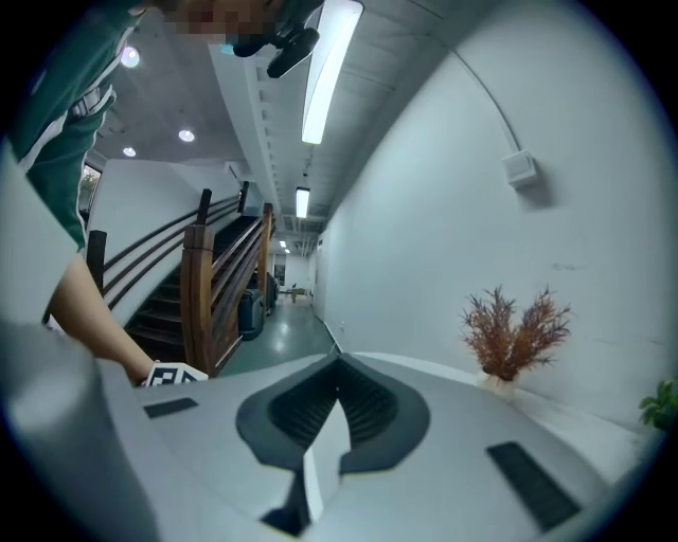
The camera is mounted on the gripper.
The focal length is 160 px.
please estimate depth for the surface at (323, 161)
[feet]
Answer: 6.4 feet
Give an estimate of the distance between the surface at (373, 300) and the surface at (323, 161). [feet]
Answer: 6.5 feet
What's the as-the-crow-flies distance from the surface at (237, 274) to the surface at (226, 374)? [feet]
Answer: 3.8 feet
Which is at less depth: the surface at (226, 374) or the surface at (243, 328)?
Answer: the surface at (226, 374)
